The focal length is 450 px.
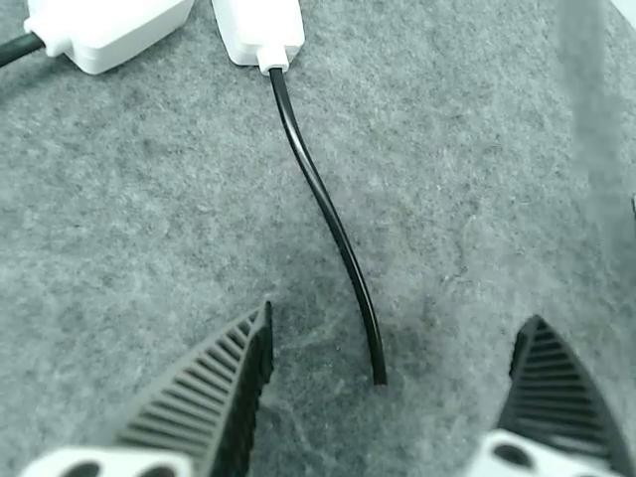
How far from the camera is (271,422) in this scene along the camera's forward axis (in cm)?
15.5

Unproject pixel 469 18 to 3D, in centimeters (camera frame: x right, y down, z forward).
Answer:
(7.8, -11.3, 22.9)

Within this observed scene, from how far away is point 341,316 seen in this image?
17.2cm

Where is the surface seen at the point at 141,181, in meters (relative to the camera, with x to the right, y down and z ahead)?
(-0.059, -0.020, 0.152)

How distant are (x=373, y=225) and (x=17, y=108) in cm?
13.0

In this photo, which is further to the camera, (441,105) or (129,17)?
(441,105)

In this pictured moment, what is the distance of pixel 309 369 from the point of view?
16.3 cm

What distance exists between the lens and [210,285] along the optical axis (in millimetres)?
155

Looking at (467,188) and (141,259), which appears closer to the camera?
(141,259)

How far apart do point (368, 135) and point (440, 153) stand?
3.8cm

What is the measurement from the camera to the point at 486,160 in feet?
0.707

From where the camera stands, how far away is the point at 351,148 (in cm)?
18.7

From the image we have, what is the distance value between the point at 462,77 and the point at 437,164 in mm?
51

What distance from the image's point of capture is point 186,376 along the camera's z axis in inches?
3.85

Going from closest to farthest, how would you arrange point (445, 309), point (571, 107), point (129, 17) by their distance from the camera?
point (129, 17) → point (445, 309) → point (571, 107)

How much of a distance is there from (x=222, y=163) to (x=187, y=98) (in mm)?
26

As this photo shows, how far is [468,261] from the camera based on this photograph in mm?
201

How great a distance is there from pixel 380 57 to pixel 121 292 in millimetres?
146

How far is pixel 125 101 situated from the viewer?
0.155m

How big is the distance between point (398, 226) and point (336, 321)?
0.163 ft

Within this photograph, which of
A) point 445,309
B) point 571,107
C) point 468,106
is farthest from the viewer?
point 571,107

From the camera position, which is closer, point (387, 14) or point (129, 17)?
point (129, 17)

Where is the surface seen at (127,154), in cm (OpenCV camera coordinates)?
(-6.3, -2.9, 15.2)
